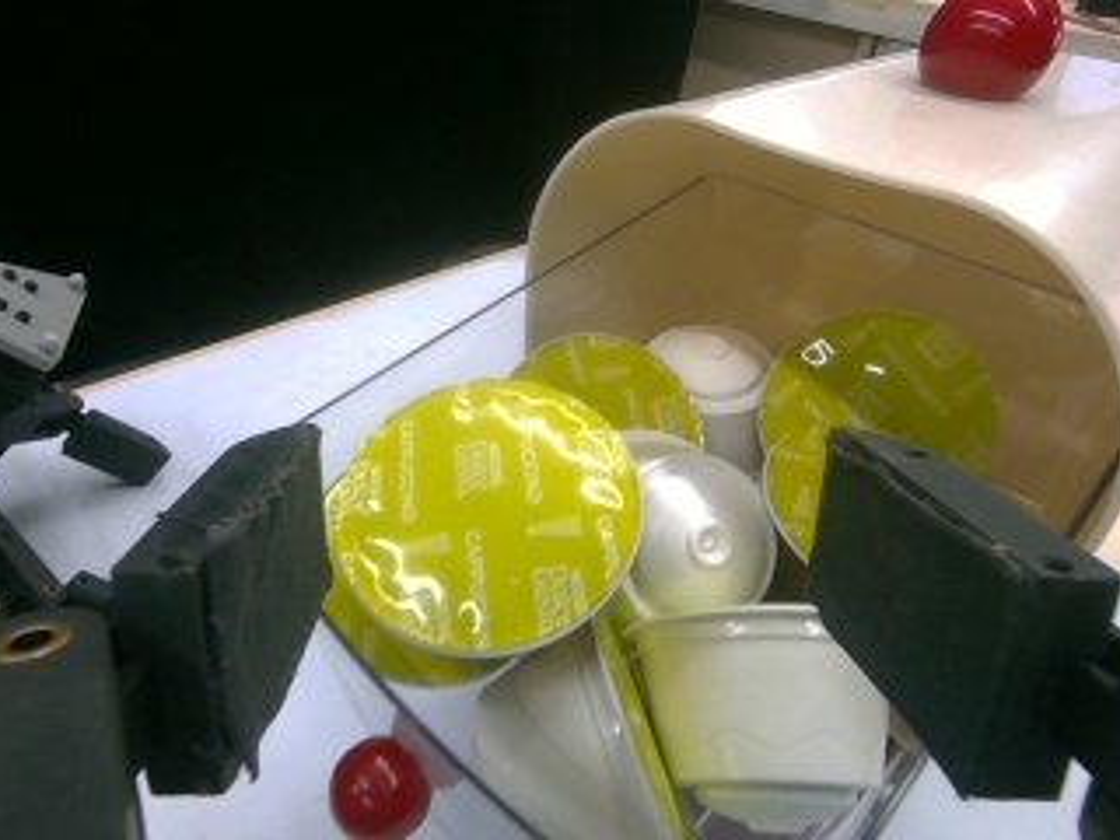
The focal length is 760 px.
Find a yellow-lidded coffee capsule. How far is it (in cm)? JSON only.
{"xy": [481, 509], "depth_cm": 13.2}
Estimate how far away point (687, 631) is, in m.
0.14
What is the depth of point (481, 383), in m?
0.15
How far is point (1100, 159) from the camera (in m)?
0.14
